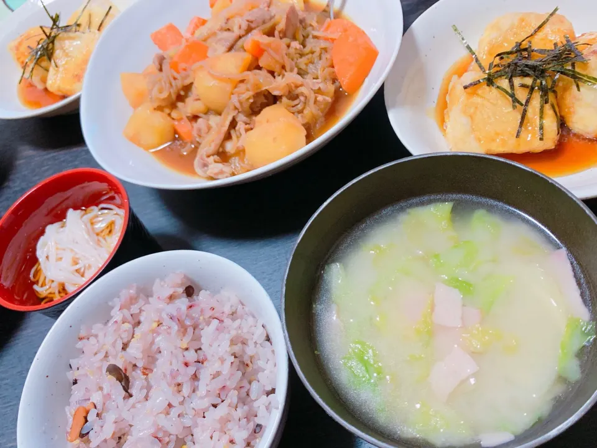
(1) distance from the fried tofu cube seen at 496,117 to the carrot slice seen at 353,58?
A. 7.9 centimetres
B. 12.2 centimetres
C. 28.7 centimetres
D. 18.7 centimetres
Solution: A. 7.9 centimetres
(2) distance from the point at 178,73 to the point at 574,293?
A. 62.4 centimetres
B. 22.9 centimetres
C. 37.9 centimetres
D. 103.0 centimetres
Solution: B. 22.9 centimetres
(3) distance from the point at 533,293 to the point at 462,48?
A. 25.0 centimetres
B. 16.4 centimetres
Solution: B. 16.4 centimetres
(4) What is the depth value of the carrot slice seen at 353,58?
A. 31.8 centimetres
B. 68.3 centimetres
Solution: A. 31.8 centimetres
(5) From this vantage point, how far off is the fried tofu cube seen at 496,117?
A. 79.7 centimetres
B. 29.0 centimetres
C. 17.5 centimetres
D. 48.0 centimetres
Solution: B. 29.0 centimetres
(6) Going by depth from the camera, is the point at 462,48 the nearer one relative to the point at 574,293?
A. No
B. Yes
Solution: A. No
